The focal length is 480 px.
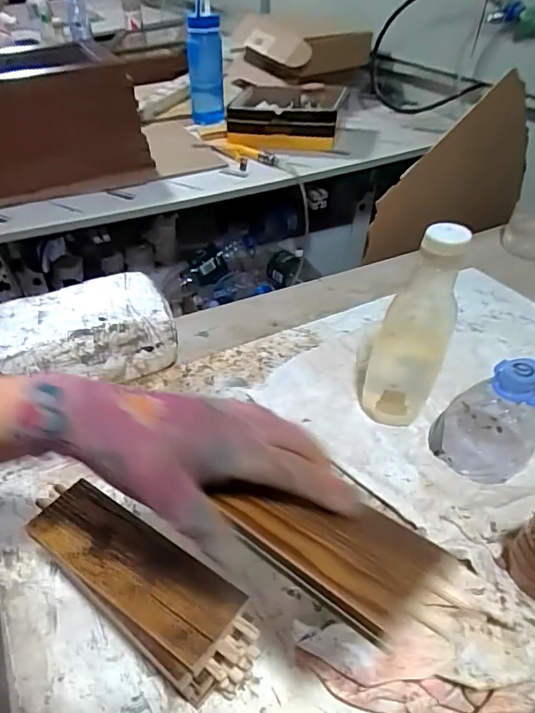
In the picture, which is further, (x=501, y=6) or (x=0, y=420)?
(x=501, y=6)

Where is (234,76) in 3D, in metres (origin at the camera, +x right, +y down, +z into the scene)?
(-0.144, -1.035, 2.003)

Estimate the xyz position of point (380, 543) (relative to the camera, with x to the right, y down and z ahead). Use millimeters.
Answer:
(59, 100, 247)

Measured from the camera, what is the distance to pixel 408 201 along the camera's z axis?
4.446 feet

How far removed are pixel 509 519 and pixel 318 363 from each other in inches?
11.90

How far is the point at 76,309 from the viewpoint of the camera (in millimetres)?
598

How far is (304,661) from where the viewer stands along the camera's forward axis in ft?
1.205

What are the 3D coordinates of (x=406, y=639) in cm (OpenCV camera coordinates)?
(10.7, 22.0, 35.3)

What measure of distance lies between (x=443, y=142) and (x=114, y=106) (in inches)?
30.52

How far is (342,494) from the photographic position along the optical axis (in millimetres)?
262

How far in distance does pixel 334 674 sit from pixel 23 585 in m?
0.295

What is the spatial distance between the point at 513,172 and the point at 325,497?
4.149 feet

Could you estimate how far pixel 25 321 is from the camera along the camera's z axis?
0.578m

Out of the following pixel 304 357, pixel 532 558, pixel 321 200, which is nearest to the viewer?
pixel 532 558

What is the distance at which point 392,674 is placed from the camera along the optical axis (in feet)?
1.106

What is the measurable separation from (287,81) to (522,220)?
1018mm

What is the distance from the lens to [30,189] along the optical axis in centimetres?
127.5

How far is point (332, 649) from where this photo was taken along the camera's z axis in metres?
0.359

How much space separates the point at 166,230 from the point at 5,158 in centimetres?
56.0

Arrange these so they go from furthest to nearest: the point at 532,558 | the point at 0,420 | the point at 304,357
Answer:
the point at 304,357
the point at 532,558
the point at 0,420

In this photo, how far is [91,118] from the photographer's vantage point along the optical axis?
1.280m

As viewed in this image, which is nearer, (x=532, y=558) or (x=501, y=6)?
(x=532, y=558)

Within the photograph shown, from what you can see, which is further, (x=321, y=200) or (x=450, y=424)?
(x=321, y=200)
